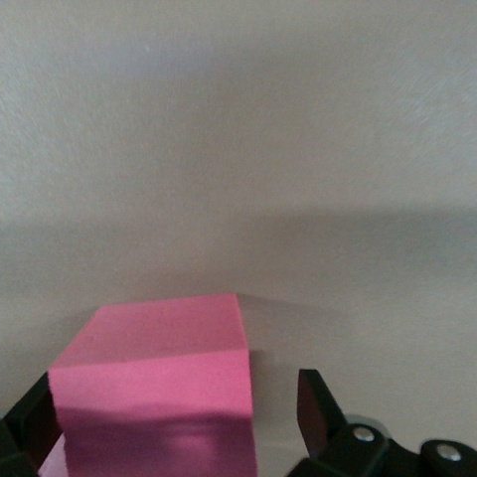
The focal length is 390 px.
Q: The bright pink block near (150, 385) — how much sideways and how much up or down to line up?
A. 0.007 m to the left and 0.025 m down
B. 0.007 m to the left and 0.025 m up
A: B
